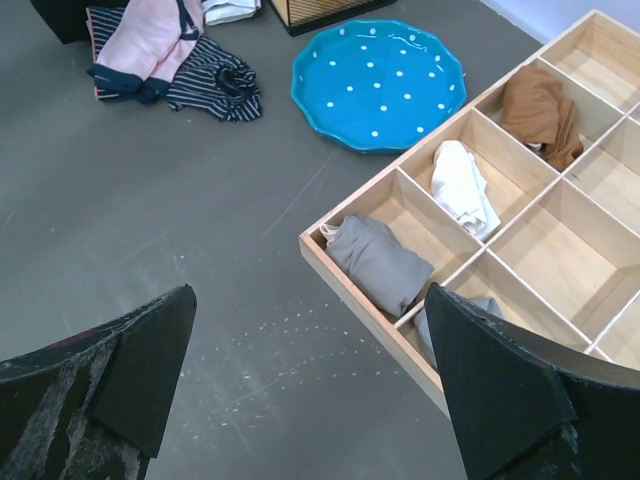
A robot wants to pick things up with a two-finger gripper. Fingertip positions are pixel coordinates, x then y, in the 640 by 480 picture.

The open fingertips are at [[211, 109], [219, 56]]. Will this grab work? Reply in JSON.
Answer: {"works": false, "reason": "slips"}

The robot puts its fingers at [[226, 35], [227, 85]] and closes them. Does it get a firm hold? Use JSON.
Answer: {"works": false, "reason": "finger_hits_object"}

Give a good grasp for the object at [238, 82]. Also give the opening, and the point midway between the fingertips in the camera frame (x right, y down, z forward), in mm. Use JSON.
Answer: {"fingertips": [[229, 110], [237, 56]], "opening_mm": 81, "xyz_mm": [-99, -185, 447]}

